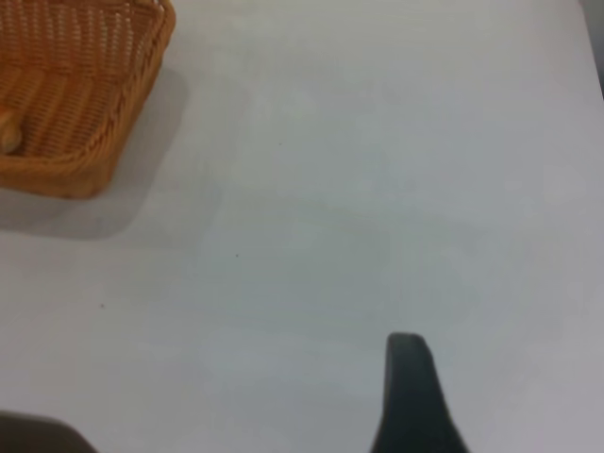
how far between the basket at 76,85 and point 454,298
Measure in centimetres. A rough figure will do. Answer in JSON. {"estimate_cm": 38}
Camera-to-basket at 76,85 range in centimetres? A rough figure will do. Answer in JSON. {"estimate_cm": 53}
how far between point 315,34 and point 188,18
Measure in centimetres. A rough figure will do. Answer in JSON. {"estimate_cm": 13}
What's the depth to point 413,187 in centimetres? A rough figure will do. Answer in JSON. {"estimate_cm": 52}
